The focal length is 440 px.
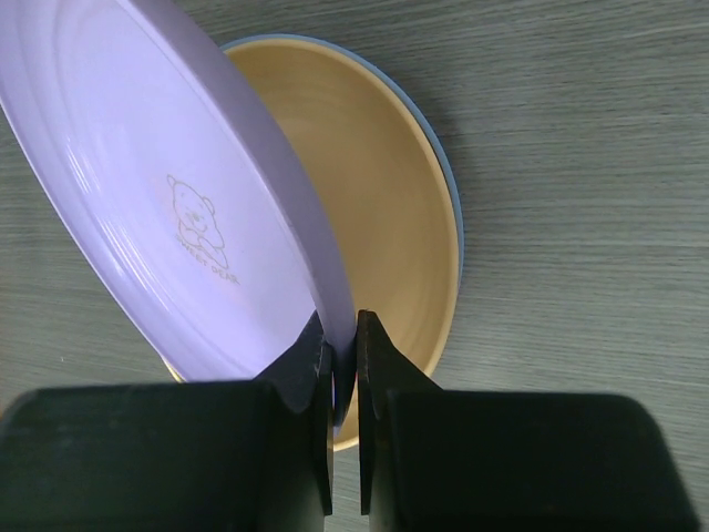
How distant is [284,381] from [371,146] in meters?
0.15

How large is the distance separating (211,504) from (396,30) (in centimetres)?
22.8

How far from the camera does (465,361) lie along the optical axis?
233 millimetres

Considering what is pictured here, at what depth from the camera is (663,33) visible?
0.18m

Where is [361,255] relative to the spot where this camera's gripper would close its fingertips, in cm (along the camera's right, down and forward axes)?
(0.6, -2.3, 7.7)

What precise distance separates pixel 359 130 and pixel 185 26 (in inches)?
4.84

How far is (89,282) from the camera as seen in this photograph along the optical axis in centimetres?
32.4

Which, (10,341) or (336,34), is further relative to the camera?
(10,341)

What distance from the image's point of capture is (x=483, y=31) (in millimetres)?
200

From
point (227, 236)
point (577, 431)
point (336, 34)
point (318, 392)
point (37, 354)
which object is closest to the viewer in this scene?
point (577, 431)

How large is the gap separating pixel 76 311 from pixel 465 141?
12.31 inches

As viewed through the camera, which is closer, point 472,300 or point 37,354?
point 472,300

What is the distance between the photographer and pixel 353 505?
0.28 m

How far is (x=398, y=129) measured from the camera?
0.19 metres

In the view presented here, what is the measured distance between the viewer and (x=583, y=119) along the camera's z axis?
7.58 inches

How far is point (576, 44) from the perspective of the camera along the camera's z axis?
188mm

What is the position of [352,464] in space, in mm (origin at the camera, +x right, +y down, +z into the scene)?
(-2, 125, 271)

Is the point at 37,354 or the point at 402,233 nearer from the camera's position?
the point at 402,233

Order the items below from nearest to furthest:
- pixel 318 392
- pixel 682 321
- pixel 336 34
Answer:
pixel 318 392
pixel 682 321
pixel 336 34

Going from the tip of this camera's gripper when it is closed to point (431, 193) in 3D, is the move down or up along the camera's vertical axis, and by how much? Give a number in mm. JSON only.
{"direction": "up", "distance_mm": 50}

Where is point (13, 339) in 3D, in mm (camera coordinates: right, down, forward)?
(-293, 64, 367)

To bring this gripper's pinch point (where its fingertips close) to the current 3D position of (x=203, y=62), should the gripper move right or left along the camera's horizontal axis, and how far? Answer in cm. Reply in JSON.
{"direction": "left", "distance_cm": 2.9}

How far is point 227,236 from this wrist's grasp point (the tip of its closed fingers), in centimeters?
5.3

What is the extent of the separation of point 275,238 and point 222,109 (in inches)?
2.27

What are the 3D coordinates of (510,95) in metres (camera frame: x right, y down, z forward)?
(0.072, -0.079, 0.201)

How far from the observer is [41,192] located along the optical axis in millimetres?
324

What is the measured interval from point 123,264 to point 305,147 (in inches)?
4.18
